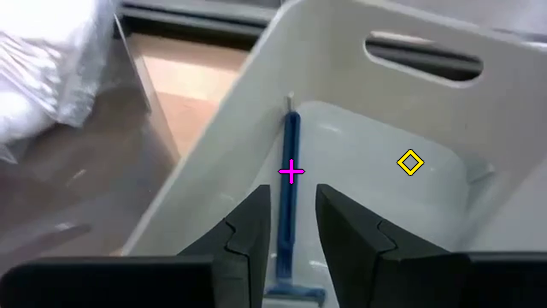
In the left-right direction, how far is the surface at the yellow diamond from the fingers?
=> Right by 7.9 centimetres
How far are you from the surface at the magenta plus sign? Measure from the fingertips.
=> Approx. 6.6 centimetres
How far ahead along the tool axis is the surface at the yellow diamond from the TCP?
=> Approx. 6.9 centimetres
